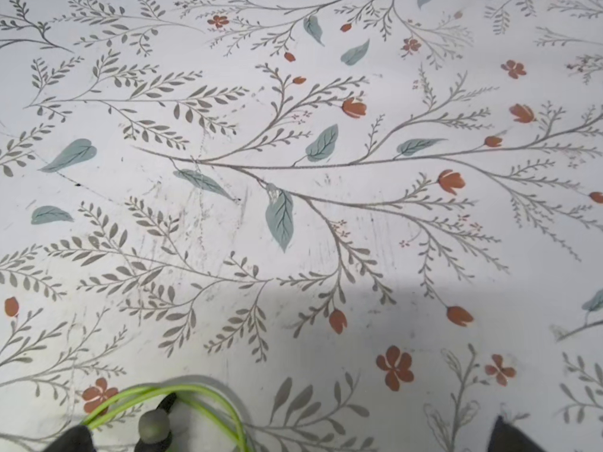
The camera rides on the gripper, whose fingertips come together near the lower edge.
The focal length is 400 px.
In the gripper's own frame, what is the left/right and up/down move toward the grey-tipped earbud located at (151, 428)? It's 5.5 centimeters to the left and 4.1 centimeters down in the gripper's frame.
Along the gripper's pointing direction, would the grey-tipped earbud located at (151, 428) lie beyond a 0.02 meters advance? Yes
